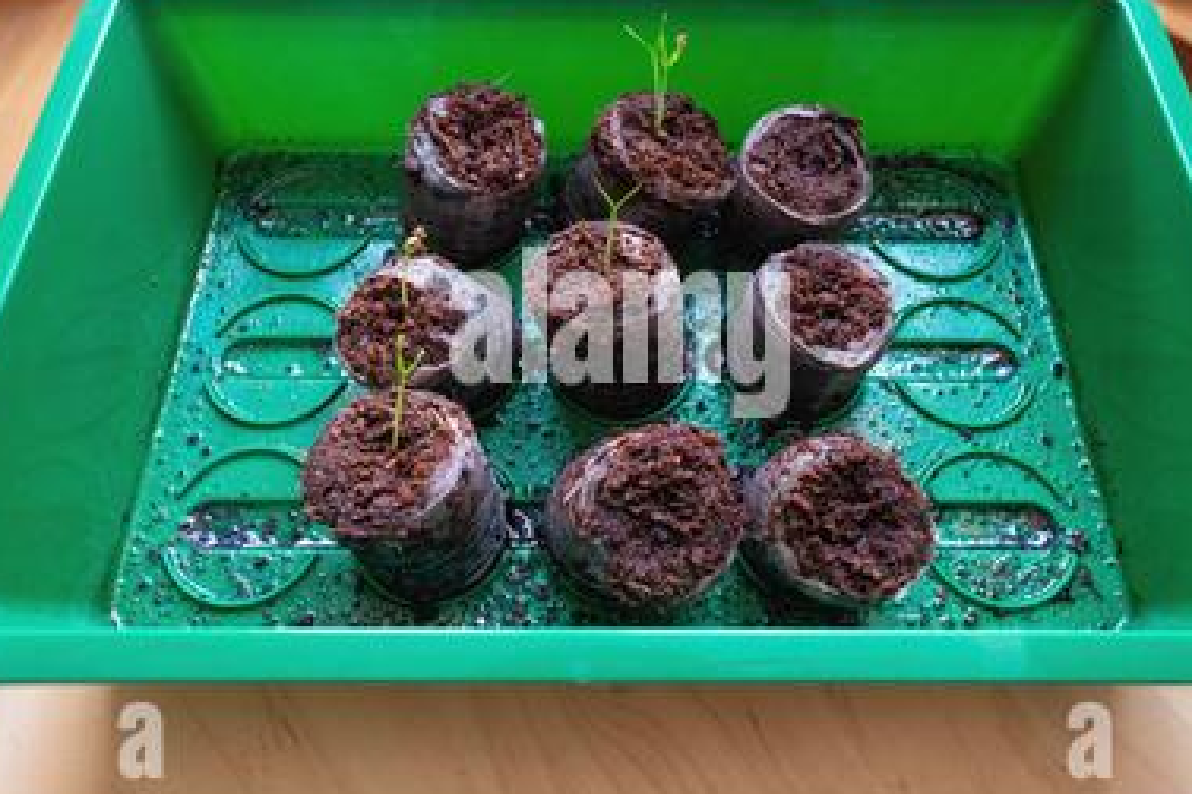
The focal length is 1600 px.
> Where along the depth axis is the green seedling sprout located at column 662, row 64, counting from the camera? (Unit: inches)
15.8 inches
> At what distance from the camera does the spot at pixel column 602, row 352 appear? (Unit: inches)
14.6 inches
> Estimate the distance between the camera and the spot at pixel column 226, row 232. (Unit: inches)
16.6 inches
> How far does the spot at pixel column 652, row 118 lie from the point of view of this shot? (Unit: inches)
15.5 inches
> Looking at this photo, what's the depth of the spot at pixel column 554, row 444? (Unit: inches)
15.2 inches
